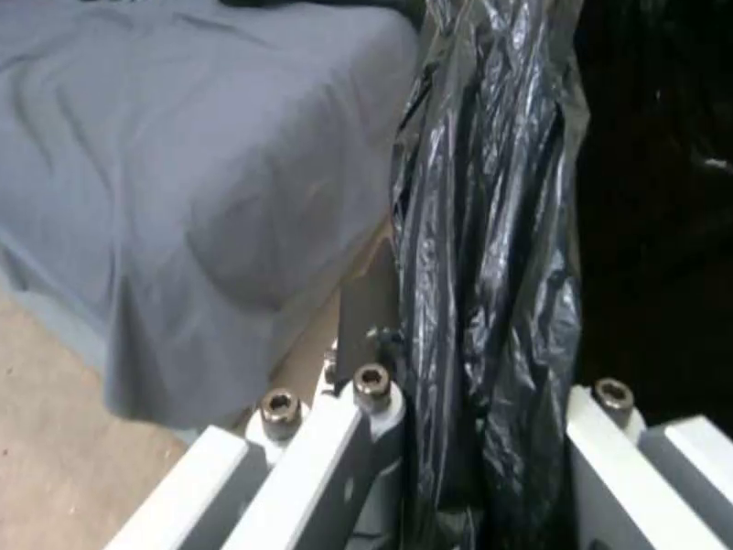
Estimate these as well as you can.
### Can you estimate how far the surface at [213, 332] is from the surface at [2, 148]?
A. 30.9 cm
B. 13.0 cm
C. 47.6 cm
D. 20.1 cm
A. 30.9 cm

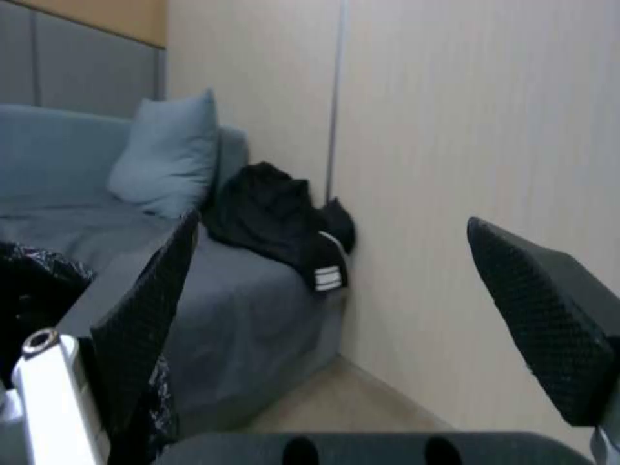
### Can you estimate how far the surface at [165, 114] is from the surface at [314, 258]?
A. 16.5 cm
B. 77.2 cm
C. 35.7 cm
B. 77.2 cm

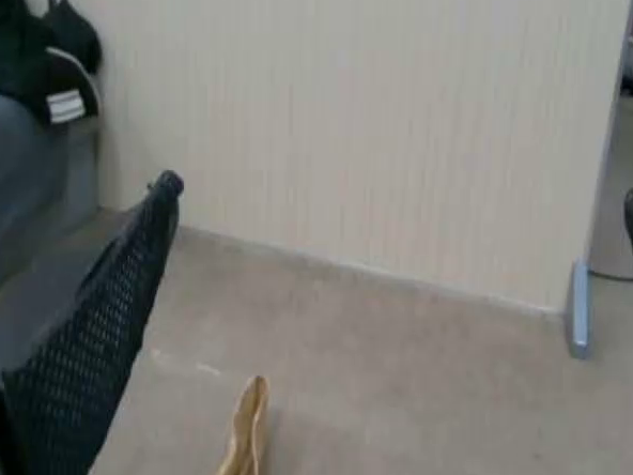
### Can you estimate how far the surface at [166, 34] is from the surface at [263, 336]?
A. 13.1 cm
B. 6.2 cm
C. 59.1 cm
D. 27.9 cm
C. 59.1 cm

